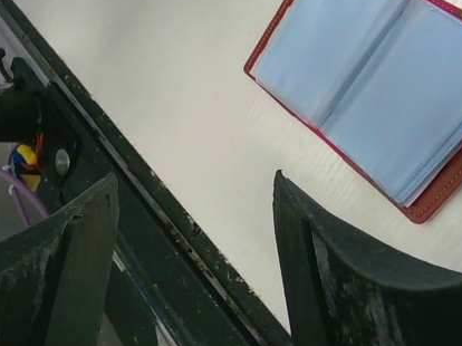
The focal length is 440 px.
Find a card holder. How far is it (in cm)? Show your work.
Pixel: (412, 87)
Endpoints: (324, 139), (446, 3)
Size in the image = √((446 − 324)² + (139 − 3)²) = 183 px
Real size ≈ 10.0 cm
Depth = focal length × real size / size in the image = 440 × 10.0 / 183 = 24.0 cm
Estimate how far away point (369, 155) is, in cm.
25.1
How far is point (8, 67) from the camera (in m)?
0.603
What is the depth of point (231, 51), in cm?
33.5
